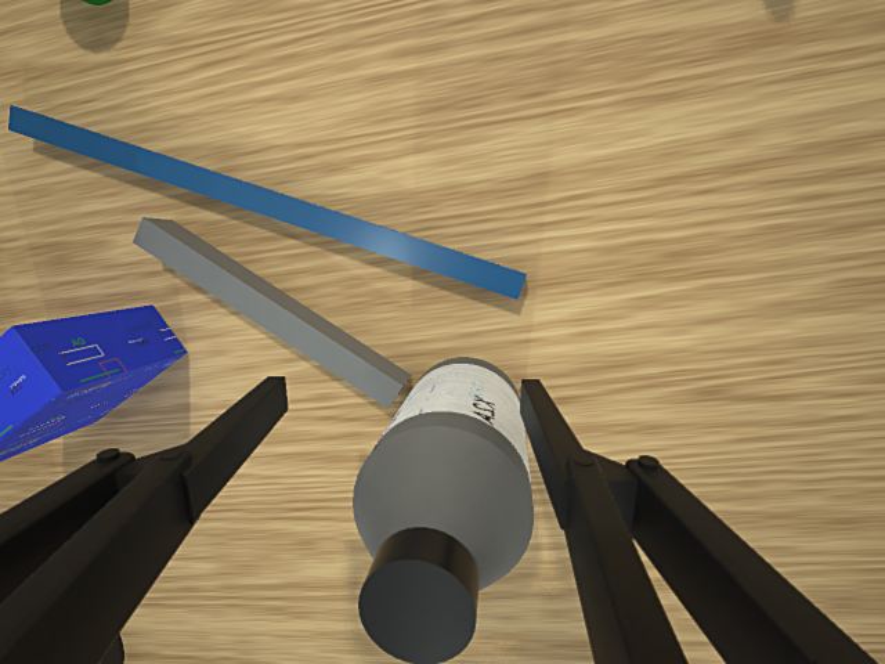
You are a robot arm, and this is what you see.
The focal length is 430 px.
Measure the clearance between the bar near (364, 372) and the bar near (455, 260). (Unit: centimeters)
2.0 cm
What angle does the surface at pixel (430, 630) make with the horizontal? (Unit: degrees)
0°
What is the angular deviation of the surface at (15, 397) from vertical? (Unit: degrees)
90°
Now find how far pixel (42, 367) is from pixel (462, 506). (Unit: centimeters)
19.1 cm
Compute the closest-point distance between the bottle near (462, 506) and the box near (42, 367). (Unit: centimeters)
13.9 cm
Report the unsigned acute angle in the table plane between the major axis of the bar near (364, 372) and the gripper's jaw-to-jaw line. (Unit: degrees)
32°
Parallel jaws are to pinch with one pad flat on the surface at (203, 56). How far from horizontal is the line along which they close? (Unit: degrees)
90°
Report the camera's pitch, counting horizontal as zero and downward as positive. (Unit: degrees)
77°
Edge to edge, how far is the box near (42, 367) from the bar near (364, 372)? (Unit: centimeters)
3.6 cm
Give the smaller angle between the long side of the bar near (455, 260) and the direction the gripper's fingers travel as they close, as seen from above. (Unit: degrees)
17°
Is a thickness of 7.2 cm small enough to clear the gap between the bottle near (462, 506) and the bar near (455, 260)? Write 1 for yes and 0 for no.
0
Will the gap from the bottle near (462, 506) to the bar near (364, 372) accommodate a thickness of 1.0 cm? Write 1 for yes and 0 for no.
0
